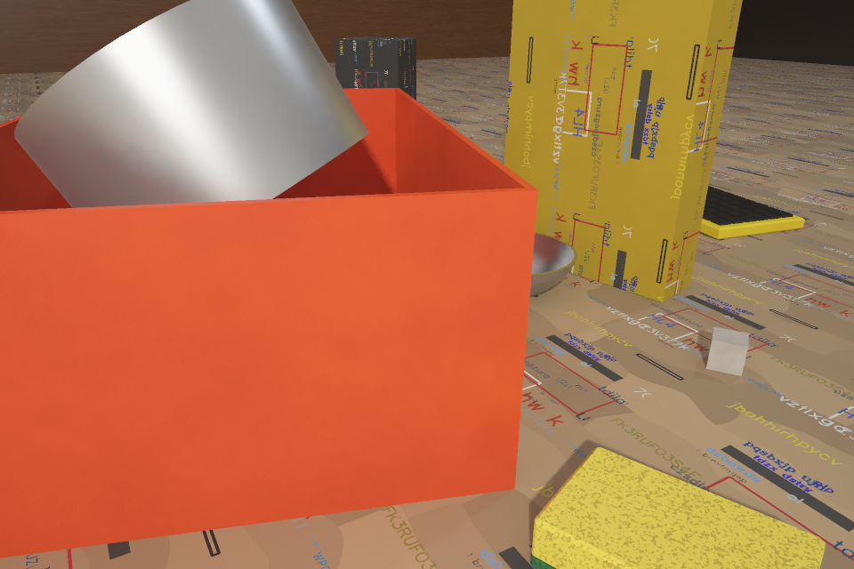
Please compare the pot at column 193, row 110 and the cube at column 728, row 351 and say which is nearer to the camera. Closer: the pot
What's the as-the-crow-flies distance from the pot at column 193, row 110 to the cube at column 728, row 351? About 0.389 m apart.
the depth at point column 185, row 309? The camera is 0.280 m from point column 185, row 309.
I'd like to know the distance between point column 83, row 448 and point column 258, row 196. I'd say 0.142 m.
